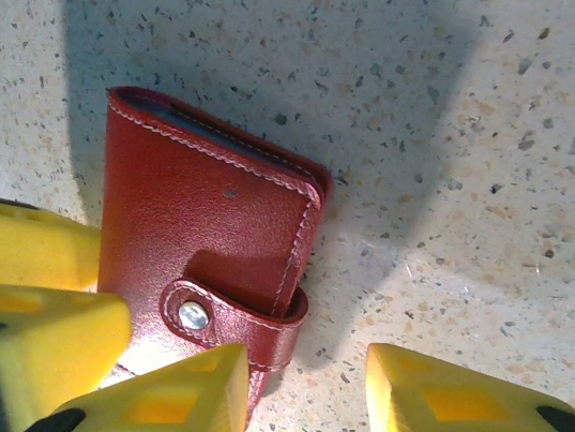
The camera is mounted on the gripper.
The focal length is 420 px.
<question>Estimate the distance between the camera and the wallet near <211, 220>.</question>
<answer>About 11.6 centimetres.</answer>
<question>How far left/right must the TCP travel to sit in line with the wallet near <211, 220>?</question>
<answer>Probably 2.6 centimetres to the left.</answer>
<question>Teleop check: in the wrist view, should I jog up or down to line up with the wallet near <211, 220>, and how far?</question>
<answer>1.8 centimetres up in the wrist view.</answer>
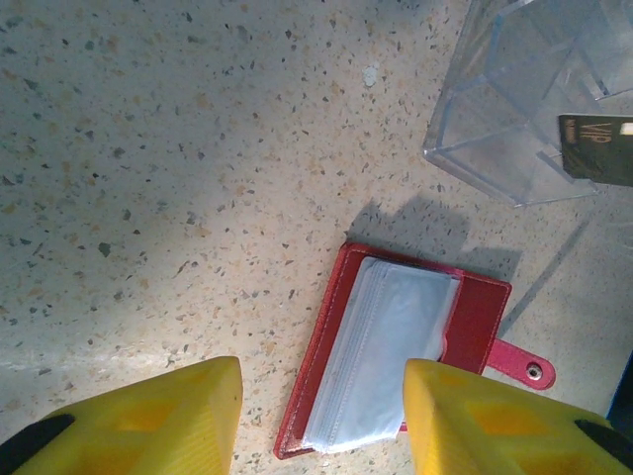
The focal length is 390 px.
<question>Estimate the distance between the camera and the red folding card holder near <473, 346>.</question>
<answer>About 25.3 centimetres.</answer>
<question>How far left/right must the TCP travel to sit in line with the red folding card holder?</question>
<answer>Probably 10.0 centimetres to the right.</answer>
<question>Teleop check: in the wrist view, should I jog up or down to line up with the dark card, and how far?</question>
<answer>3.9 centimetres up in the wrist view.</answer>
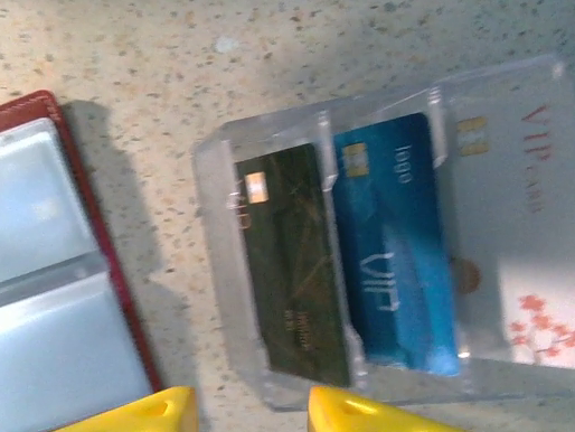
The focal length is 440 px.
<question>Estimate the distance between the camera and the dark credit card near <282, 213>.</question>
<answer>About 15.8 centimetres.</answer>
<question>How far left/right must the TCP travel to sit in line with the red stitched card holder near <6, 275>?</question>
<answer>Probably 10.8 centimetres to the left.</answer>
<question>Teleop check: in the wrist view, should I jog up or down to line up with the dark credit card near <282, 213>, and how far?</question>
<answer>1.3 centimetres up in the wrist view.</answer>
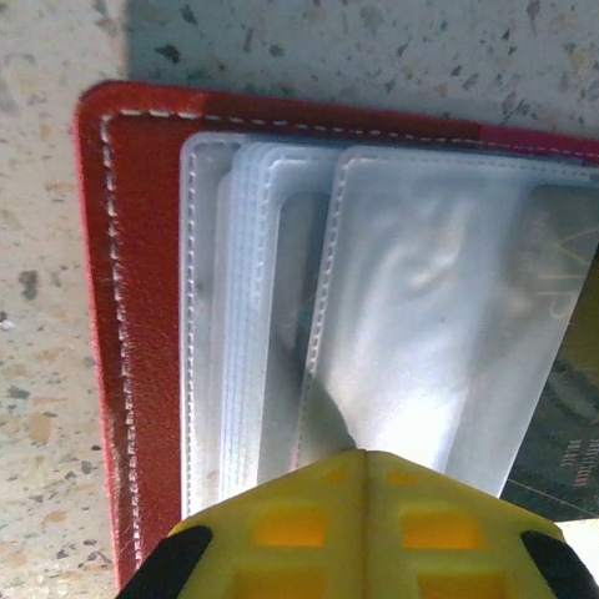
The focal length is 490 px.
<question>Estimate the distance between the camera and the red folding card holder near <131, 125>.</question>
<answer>About 5.9 centimetres.</answer>
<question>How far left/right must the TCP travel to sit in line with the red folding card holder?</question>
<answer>Probably 2.9 centimetres to the left.</answer>
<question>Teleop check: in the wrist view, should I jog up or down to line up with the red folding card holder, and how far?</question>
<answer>6.5 centimetres up in the wrist view.</answer>
